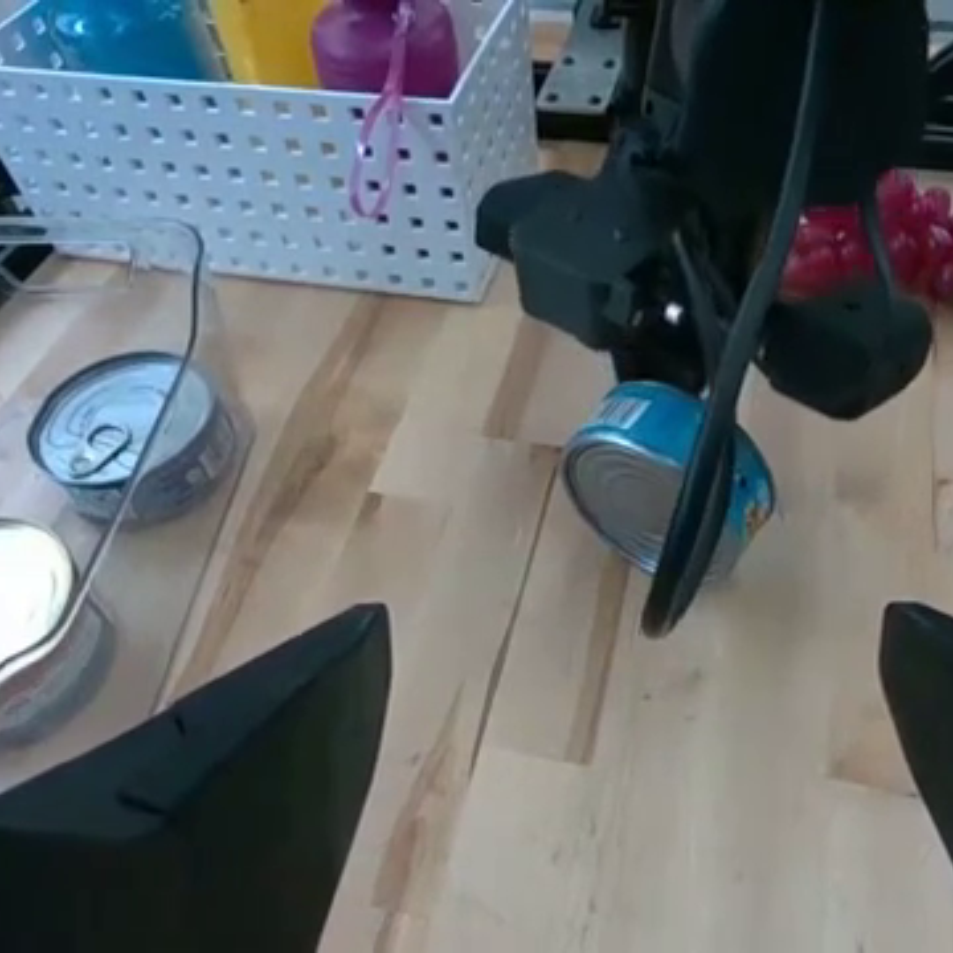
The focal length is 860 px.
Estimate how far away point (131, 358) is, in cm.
42.6
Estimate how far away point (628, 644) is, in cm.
35.6
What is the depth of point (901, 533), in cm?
38.6
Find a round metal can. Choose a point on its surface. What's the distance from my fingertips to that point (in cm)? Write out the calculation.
Where the fingertips would meet: at (643, 634), depth ≈ 11.0 cm
Round metal can: at (99, 411), depth ≈ 40.5 cm
Ahead = object depth - fingertip depth = 40.5 - 11.0 = 29.5 cm
Right of the fingertips ≈ -23.1 cm
Down from the fingertips ≈ -5.4 cm
Total distance = √(ahead² + right² + down²) = √(29.5² + (-23.1)² + (-5.4)²) = 37.9 cm
